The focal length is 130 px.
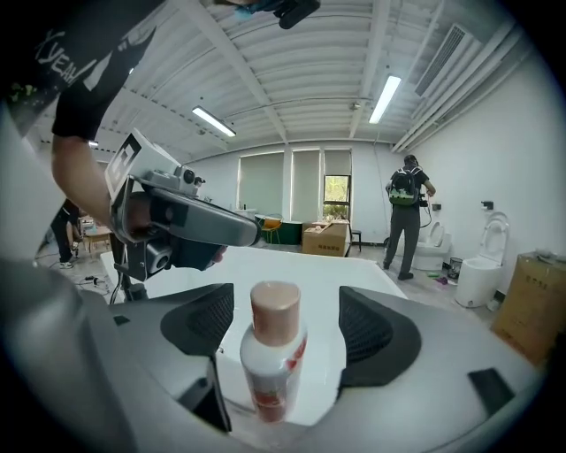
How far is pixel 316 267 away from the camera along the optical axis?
66.9 cm

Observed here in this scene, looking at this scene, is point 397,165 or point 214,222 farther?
point 397,165

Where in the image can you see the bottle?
(272, 355)

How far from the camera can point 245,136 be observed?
3.44 metres

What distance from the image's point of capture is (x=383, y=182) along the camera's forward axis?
2.82m

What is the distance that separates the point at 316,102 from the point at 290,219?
9.439 feet

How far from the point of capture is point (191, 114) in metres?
2.08

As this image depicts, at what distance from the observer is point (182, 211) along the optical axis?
106mm

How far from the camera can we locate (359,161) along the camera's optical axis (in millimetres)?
2980

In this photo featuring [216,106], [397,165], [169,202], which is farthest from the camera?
[397,165]

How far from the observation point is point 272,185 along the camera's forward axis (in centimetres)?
376.6

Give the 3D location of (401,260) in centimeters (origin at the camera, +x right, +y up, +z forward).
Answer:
(218.1, -68.9, 198.2)

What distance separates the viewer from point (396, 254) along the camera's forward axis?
2.25 meters

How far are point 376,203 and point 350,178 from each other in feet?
3.05

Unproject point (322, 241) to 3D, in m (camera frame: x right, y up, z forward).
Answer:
(0.653, -0.299, 2.248)

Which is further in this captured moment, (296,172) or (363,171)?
(296,172)

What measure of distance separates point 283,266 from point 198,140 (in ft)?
15.11

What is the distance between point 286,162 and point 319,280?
3.61m
